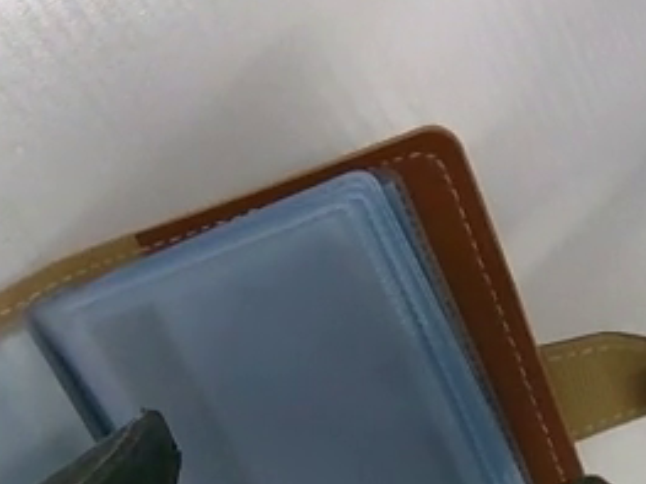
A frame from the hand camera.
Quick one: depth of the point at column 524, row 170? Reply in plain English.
Approximately 222 millimeters.
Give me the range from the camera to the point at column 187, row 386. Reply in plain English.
Close to 160 millimeters.
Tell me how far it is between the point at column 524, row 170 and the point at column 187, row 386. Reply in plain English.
Around 101 millimeters.
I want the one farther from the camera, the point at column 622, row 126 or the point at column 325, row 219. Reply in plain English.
The point at column 622, row 126 is farther.
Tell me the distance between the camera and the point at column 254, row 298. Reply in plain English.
153 millimeters from the camera.
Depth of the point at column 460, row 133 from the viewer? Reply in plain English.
Looks like 214 millimeters.
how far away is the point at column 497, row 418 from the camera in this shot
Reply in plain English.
157 millimeters from the camera.
